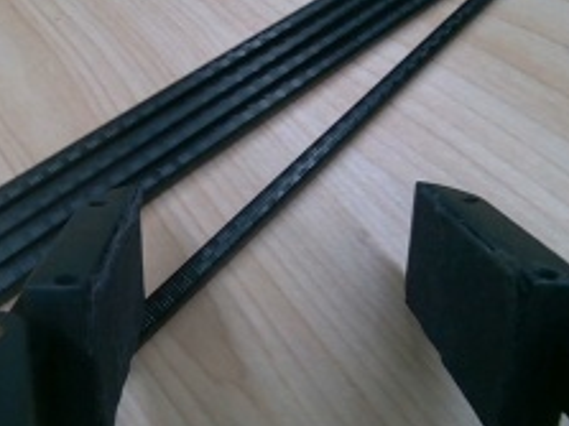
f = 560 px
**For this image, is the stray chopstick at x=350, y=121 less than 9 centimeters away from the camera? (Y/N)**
N

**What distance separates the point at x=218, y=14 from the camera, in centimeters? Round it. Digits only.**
15

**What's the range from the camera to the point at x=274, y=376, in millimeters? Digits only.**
104

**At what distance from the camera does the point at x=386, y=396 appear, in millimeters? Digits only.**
103

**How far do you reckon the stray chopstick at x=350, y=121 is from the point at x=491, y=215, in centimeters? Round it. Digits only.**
5

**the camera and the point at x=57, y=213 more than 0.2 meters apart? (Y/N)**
N

